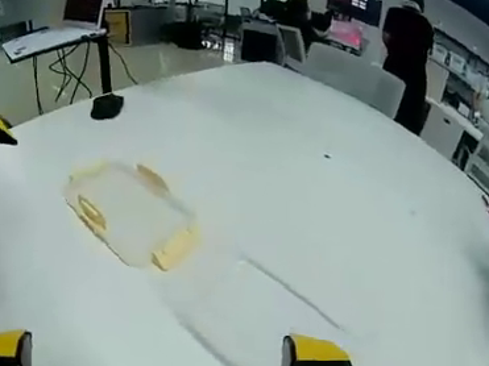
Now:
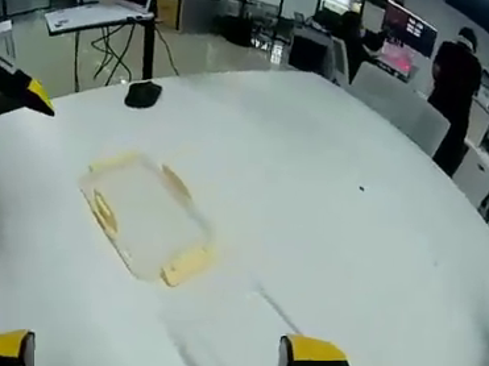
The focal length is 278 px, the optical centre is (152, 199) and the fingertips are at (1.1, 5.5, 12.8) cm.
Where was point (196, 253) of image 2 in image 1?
[181, 236]
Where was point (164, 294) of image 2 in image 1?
[158, 277]
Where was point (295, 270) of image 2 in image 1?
[279, 237]
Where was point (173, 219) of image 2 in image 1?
[155, 210]
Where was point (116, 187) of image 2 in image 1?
[98, 191]
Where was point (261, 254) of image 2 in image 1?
[243, 228]
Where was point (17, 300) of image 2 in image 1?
[20, 308]
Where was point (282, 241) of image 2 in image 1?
[261, 214]
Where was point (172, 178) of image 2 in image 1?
[147, 175]
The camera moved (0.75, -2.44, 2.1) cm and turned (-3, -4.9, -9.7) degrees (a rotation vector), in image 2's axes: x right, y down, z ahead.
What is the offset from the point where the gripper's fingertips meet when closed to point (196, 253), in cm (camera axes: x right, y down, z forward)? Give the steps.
Match in image 1: (181, 236)
Lens distortion: small
Corrected for the turn = (181, 236) rotated by (3, 4.9, 9.7) degrees = (199, 228)
Parallax in y = 228 - 253 = -25 px
Pixels from centre = 228 - 199 = 29 px
Depth = (focal length · move down - pixels from centre · move ahead) / parallax = (278 · (-2.44) - 29 · 2.1) / (-25) = (-678.32 - 60.9) / (-25) = -739.22 / (-25) = 29.6 cm
Right of the camera ≈ 4.7 cm
Down from the camera ≈ 5.9 cm
From the fingertips = (right, down, depth) - fingertips = (4.7, 5.9, 29.6) - (1.1, 5.5, 12.8) = (3.6, 0.4, 16.8) cm
Would the fingertips close on that exact spot? no
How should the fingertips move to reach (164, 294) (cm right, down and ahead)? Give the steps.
Match in image 1: (158, 277)
Lens distortion: small
Corrected for the turn = (158, 277) rotated by (3, 4.9, 9.7) degrees = (170, 264)
Parallax in y = 264 - 294 = -30 px
Pixels from centre = 264 - 199 = 65 px
Depth = (focal length · move down - pixels from centre · move ahead) / parallax = (278 · (-2.44) - 65 · 2.1) / (-30) = (-678.32 - 136.5) / (-30) = -814.82 / (-30) = 27.2 cm
Right of the camera ≈ 1.2 cm
Down from the camera ≈ 9.6 cm
From the fingertips = (right, down, depth) - fingertips = (1.2, 9.6, 27.2) - (1.1, 5.5, 12.8) = (0.1, 4.1, 14.4) cm
Would the fingertips close on that exact spot? no
